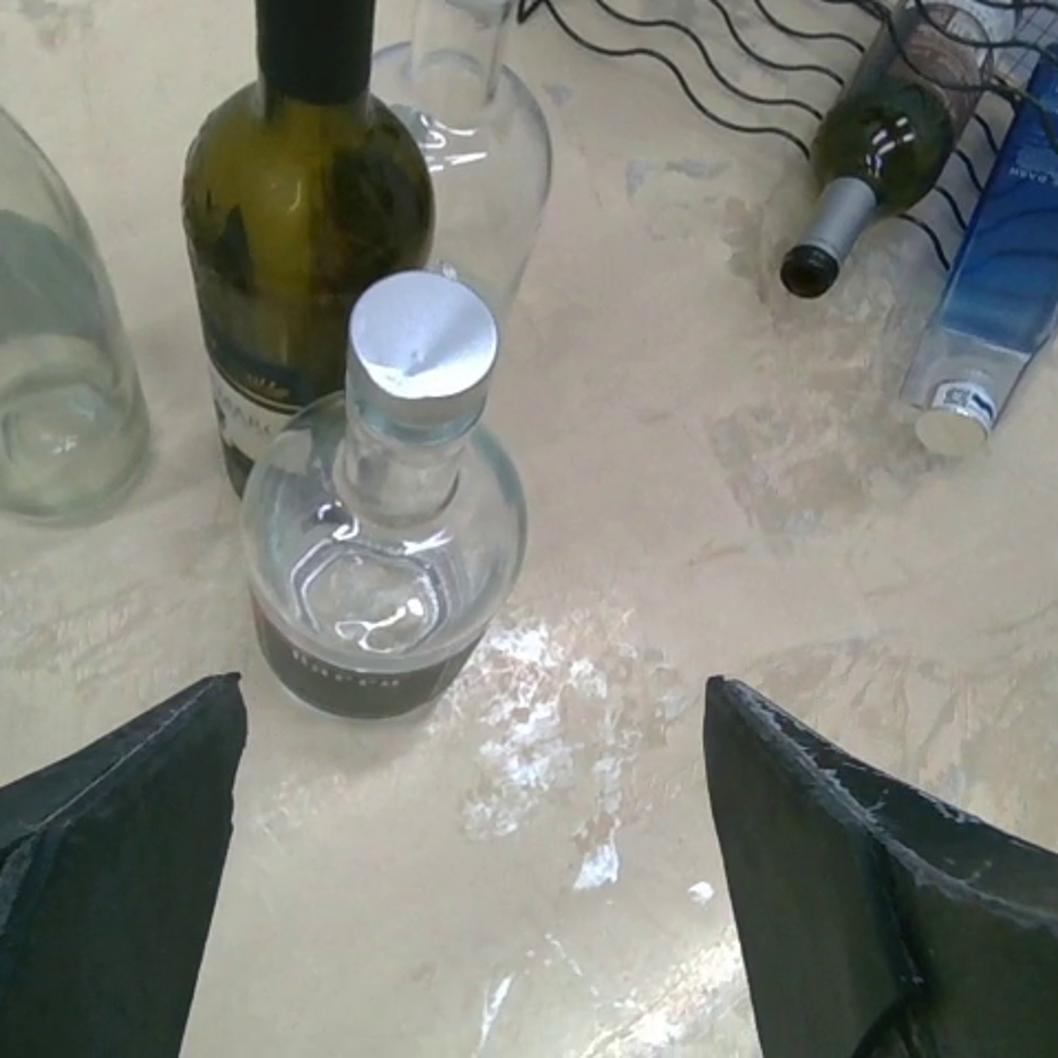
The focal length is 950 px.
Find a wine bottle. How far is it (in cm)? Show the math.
Pixel: (305, 164)
Opposite edges: (189, 256), (432, 215)
Size in the image = sqrt((432 - 189)^2 + (256 - 215)^2) = 246 px
Real size ≈ 7.1 cm
Depth = focal length * real size / size in the image = 950 * 7.1 / 246 = 27.4 cm
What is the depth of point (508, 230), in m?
0.368
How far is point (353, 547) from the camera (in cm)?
27.4
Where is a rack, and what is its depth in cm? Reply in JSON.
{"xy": [759, 56], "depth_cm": 61.7}
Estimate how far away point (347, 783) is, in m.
0.400
